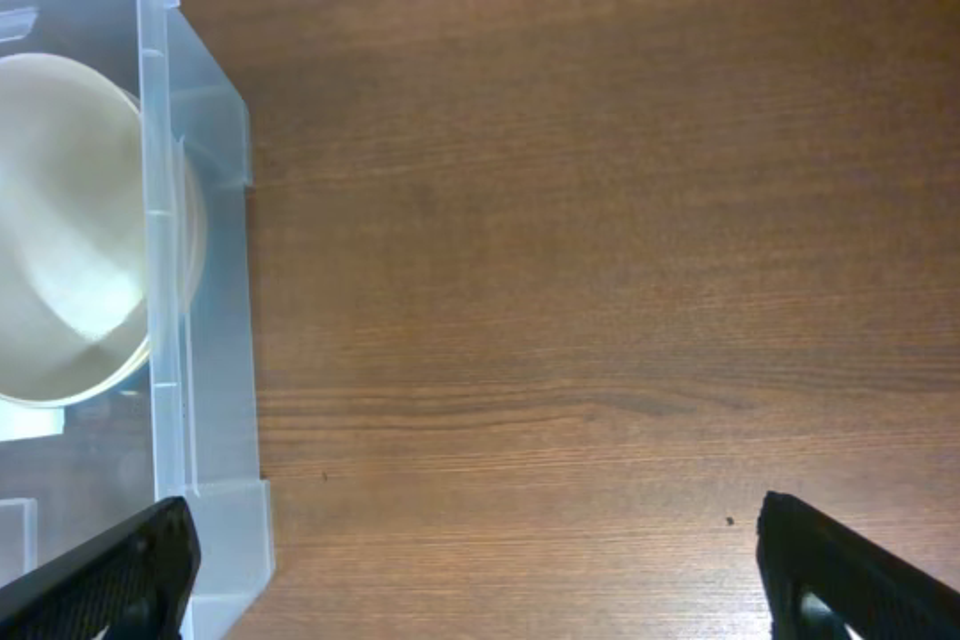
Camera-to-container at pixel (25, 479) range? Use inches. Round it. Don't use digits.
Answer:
sixteen inches
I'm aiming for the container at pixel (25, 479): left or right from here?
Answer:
left
